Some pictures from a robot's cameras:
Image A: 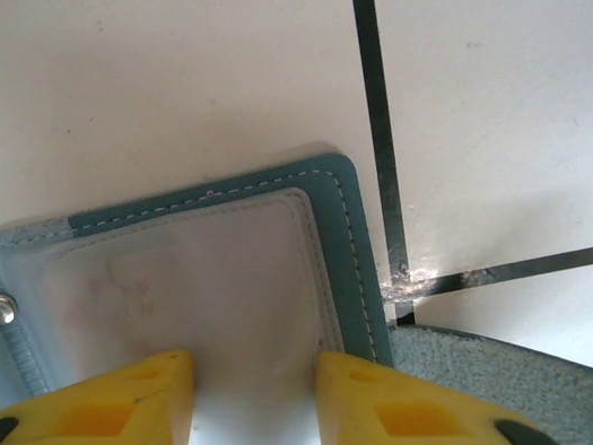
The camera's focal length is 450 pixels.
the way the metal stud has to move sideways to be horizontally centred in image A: right.
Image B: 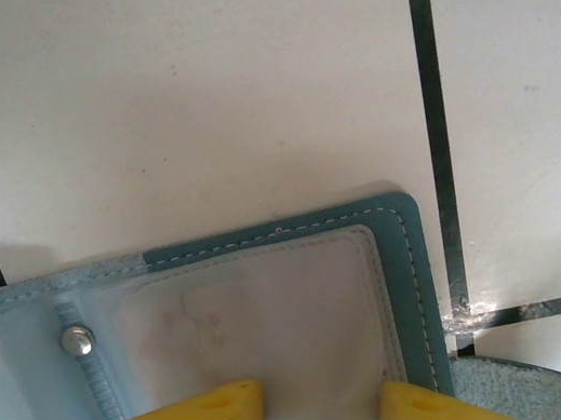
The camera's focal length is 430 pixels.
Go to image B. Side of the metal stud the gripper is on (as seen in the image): right
